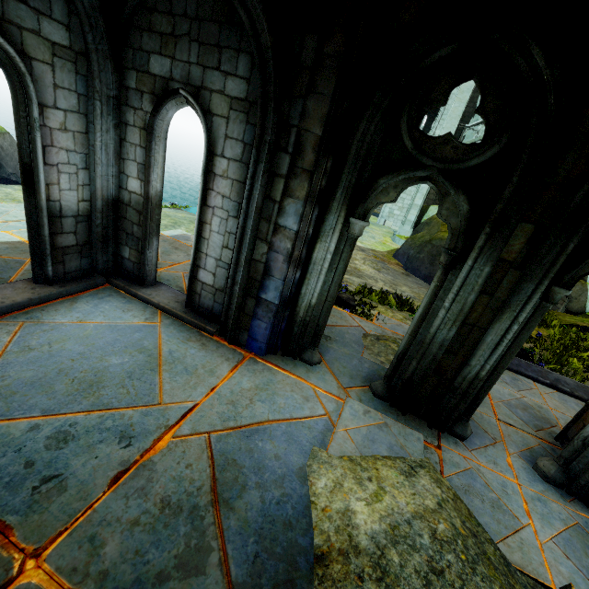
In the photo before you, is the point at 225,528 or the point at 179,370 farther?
the point at 179,370

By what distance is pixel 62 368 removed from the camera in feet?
10.5

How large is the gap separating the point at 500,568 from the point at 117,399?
3811mm

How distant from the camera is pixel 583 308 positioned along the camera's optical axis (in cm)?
2116

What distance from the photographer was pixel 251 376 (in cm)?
387

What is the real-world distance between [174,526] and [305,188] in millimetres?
3314

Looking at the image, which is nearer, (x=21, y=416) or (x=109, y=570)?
(x=109, y=570)

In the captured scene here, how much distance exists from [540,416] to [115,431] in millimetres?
6117

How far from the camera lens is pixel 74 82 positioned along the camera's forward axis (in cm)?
356

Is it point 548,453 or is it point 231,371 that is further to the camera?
point 548,453

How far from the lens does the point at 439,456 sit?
353 centimetres

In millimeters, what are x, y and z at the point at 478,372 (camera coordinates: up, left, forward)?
(-928, -2192, 3516)

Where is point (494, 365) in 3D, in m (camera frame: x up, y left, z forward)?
(-0.86, -2.40, 3.54)

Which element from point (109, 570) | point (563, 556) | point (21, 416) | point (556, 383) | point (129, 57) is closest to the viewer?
point (109, 570)

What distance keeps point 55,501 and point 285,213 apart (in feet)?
10.7

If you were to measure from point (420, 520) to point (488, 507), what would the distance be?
1.16 metres

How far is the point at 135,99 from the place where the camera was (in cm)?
387

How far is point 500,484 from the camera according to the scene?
3.42 meters

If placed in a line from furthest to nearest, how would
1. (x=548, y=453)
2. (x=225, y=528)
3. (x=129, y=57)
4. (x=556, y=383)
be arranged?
(x=556, y=383), (x=548, y=453), (x=129, y=57), (x=225, y=528)

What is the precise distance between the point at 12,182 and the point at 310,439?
14.2 metres

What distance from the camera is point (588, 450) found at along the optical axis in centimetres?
343

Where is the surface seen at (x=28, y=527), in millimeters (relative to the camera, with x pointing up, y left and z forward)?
(-1587, 1813, 2004)

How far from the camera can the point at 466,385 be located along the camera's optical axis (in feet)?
11.7
